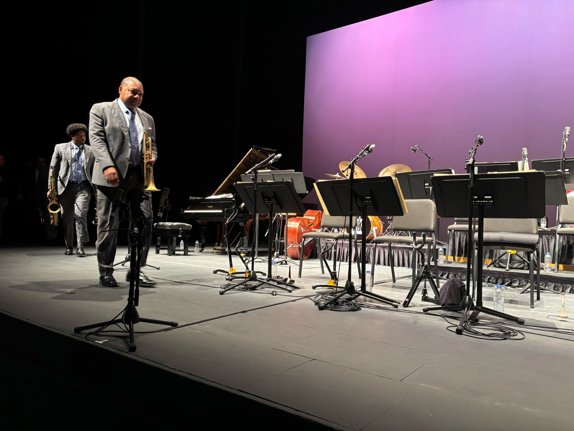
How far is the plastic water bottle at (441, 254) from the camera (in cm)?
641.2
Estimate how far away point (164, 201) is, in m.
2.262
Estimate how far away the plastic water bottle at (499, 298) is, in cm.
312.3
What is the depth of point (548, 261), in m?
4.906
